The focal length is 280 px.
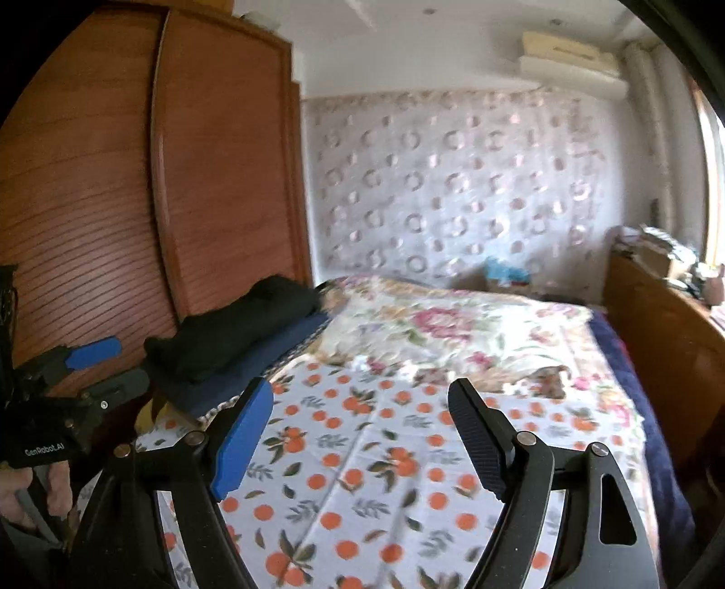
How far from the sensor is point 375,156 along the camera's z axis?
1.78 meters

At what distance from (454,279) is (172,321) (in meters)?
1.74

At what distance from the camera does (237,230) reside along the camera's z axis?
90.2 cm

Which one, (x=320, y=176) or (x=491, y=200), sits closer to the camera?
(x=491, y=200)

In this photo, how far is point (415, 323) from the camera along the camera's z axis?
104.3 cm

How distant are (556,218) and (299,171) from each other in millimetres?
1600

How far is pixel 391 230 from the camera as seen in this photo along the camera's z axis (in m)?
1.96

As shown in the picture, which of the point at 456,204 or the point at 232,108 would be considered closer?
the point at 232,108

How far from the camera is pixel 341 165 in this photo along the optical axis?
1.89 meters

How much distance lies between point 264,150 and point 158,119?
495 millimetres

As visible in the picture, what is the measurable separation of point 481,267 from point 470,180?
0.60 meters

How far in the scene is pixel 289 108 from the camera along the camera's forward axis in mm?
1008

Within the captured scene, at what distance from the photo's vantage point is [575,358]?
0.73 meters

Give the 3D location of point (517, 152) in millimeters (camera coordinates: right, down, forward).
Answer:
(1019, -1032, 1421)

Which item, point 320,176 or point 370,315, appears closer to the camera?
point 370,315

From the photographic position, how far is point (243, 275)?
0.96 m

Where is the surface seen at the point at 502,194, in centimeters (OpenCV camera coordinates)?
(93.0, -76.2, 158.1)

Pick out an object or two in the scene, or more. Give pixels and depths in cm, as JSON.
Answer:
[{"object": "reddish-brown wooden wardrobe", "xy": [136, 181], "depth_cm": 51.5}]
